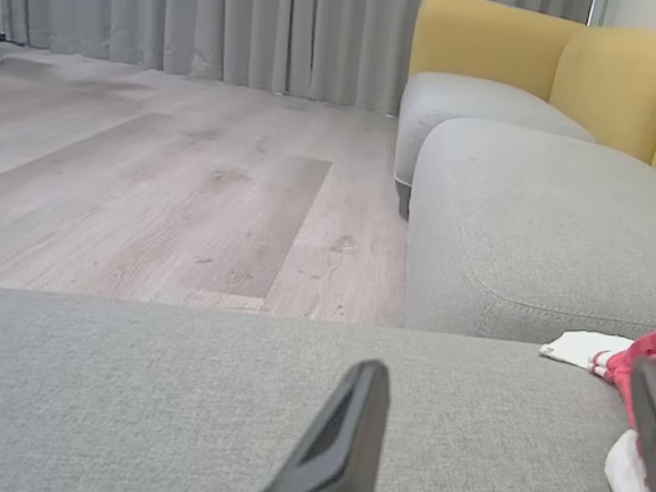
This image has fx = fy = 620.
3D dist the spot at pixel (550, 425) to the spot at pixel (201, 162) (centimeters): 191
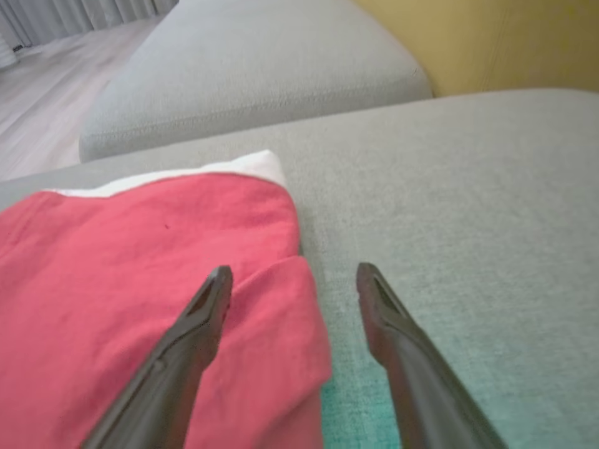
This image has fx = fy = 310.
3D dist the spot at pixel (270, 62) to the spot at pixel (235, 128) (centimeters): 12
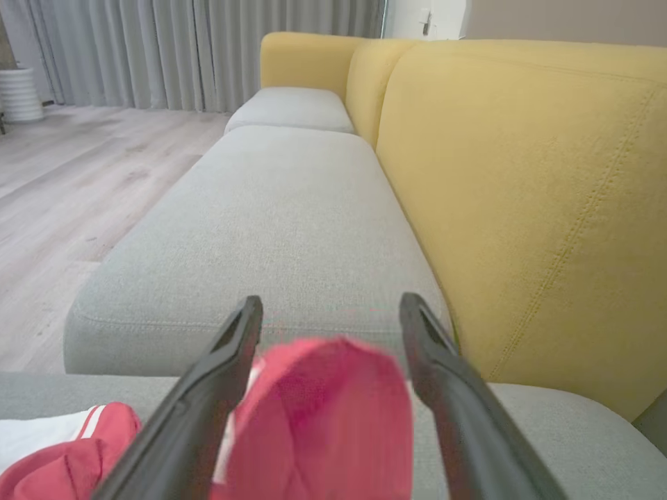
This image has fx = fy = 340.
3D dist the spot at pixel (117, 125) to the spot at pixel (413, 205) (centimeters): 264
